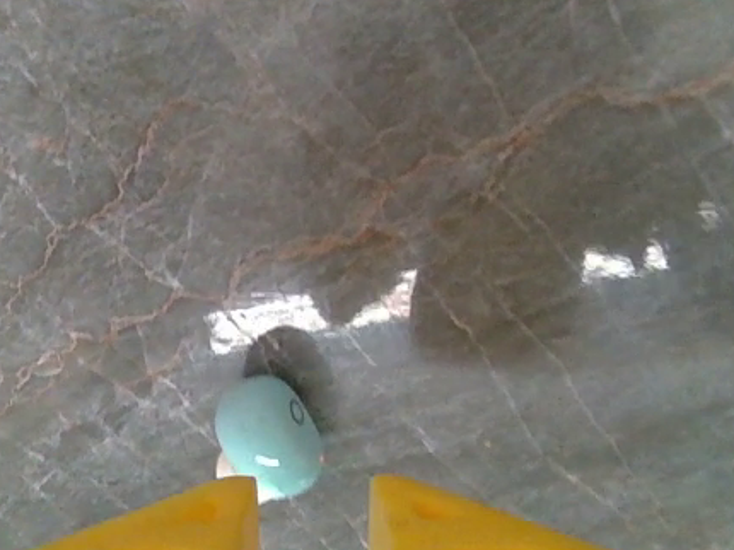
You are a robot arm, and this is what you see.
<question>Range to pixel <596, 146>?</question>
<answer>Its depth is about 8.7 cm.</answer>
<question>I'd like the distance from the camera to pixel <123, 31>.</question>
<answer>8.9 cm, roughly.</answer>
<question>Pixel <461, 306> is less than 22 cm from camera, true? Return a boolean.</question>
<answer>True</answer>
<question>Using depth, how far is pixel <122, 335> from pixel <125, 142>?</question>
<answer>It's about 3.8 cm.</answer>
<question>What's the distance between pixel <688, 294> and pixel <178, 296>?</question>
<answer>Looks like 7.8 cm.</answer>
